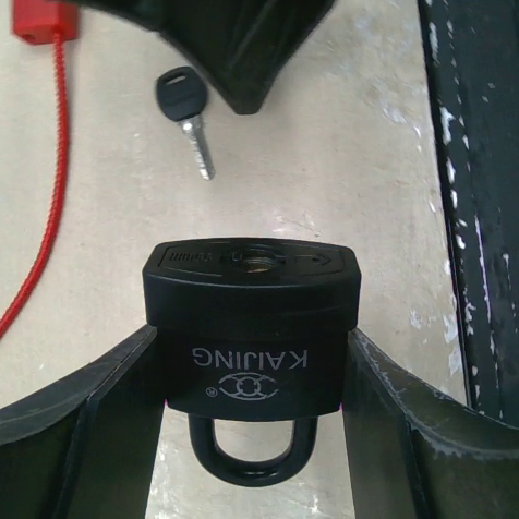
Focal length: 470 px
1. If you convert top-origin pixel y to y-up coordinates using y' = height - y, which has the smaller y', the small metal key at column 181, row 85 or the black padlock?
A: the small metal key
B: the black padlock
B
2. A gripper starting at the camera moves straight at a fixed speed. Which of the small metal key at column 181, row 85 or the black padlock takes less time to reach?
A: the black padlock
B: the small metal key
A
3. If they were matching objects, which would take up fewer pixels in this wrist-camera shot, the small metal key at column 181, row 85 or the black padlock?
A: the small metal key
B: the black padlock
A
